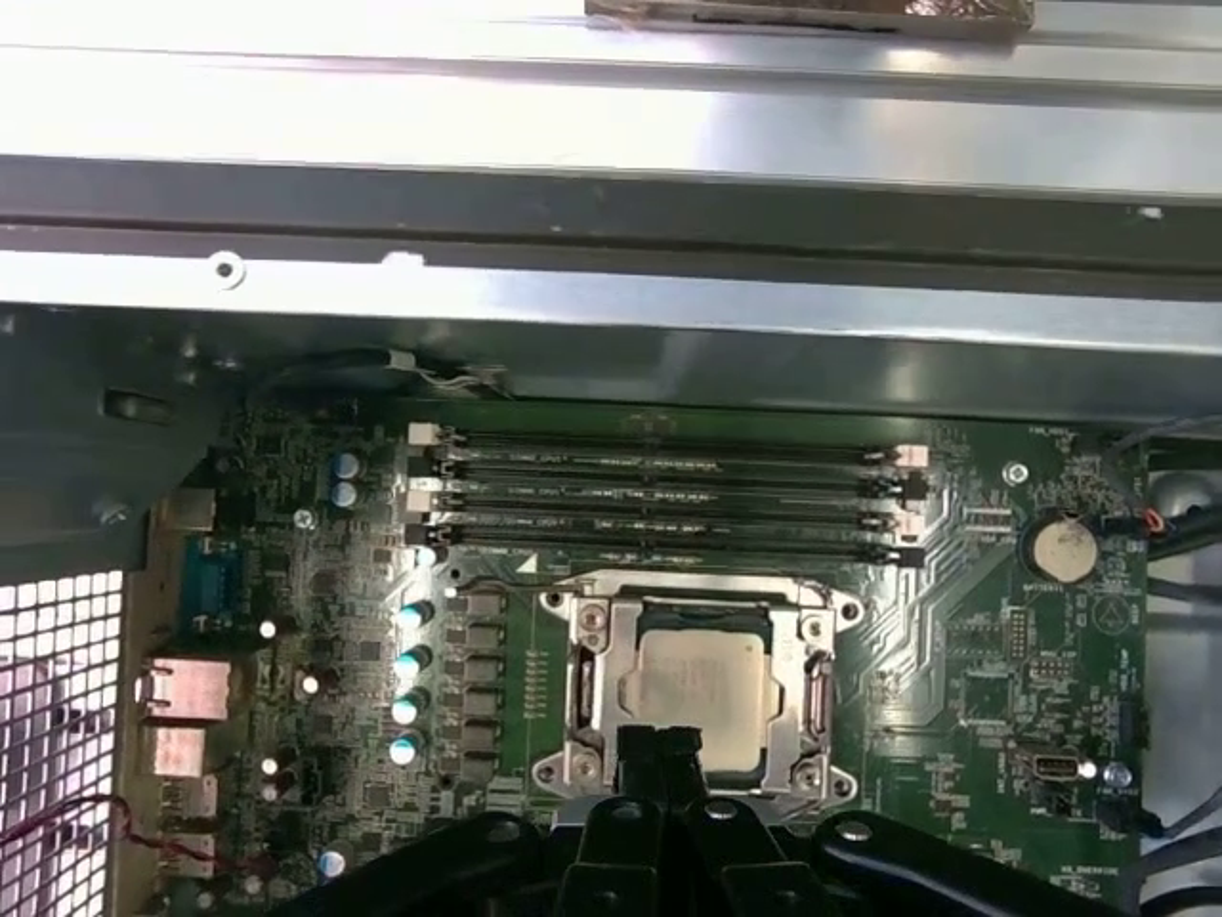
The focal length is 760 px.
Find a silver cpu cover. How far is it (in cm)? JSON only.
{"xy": [728, 658], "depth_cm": 23.3}
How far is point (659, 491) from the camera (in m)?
0.24
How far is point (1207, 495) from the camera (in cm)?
25.6
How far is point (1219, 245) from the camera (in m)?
0.09
